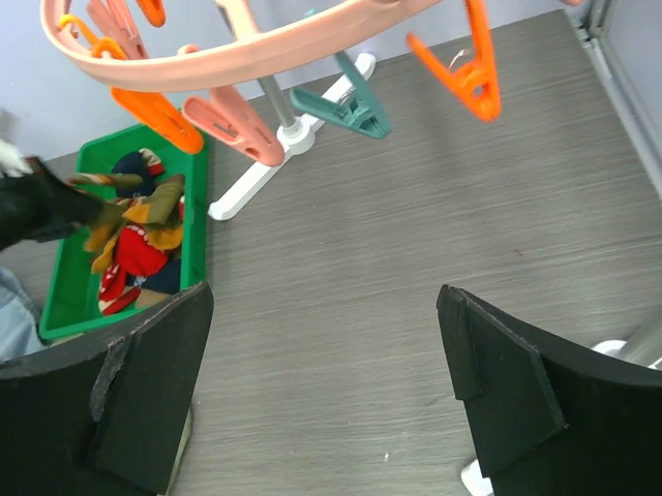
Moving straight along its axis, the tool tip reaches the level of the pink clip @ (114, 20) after 21.4 cm.
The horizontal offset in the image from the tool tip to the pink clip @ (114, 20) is 14.8 cm left.
